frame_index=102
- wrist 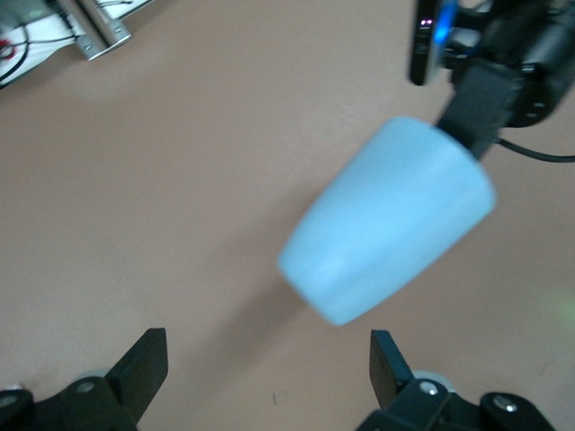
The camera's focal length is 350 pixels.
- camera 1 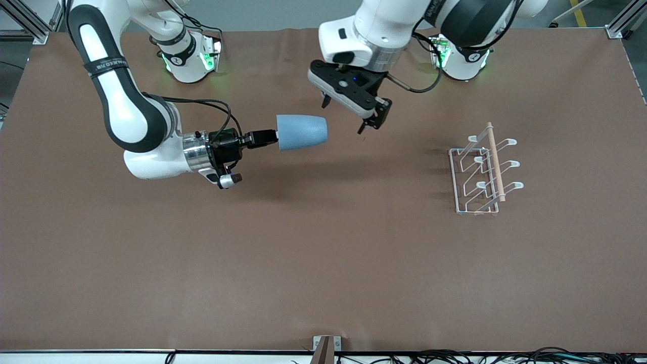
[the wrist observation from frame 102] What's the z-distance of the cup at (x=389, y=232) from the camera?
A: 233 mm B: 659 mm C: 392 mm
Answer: A: 233 mm
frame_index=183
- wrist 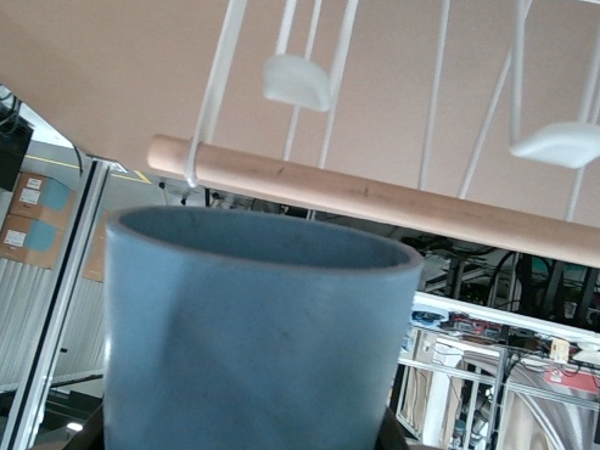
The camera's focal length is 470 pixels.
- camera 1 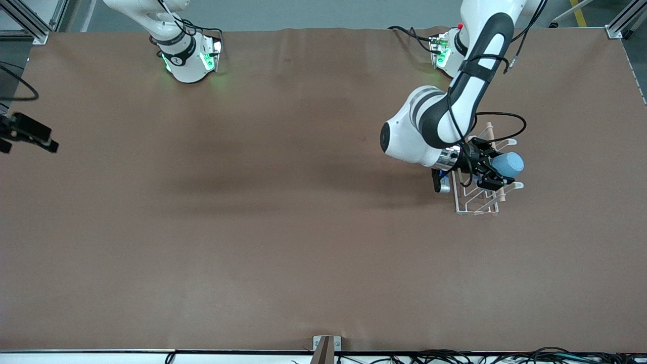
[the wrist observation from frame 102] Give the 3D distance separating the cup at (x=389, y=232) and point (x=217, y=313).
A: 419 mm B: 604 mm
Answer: A: 419 mm
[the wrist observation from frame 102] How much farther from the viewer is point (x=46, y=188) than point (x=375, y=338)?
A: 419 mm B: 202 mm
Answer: A: 419 mm
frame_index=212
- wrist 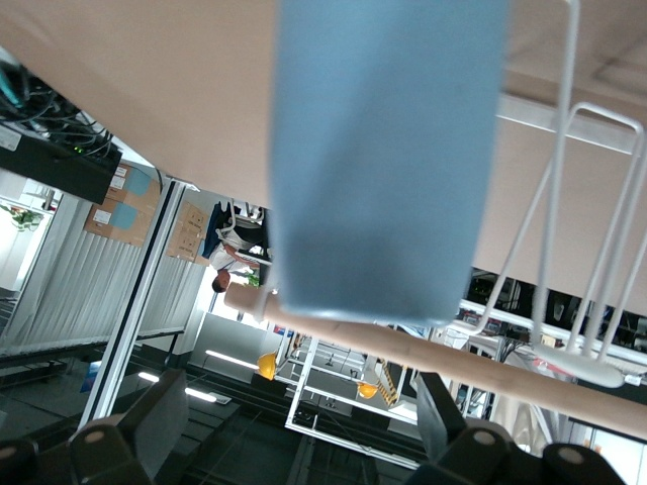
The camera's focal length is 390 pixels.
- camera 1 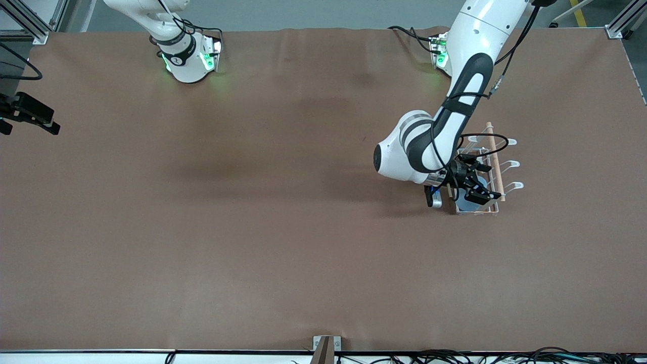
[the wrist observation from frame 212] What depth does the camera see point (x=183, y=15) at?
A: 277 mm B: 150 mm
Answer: A: 277 mm
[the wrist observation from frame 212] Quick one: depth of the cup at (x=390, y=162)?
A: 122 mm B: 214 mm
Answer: A: 122 mm
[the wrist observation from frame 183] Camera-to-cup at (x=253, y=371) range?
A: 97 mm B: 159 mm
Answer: A: 97 mm
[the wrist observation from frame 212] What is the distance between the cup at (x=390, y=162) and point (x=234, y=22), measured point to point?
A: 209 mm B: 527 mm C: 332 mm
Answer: A: 209 mm
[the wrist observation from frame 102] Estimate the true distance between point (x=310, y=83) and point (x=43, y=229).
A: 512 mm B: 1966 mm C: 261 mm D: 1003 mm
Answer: A: 512 mm
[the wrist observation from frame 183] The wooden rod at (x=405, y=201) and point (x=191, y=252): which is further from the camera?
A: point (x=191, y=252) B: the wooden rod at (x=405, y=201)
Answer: B: the wooden rod at (x=405, y=201)
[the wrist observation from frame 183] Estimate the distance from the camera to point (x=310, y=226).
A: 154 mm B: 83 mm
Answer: A: 154 mm
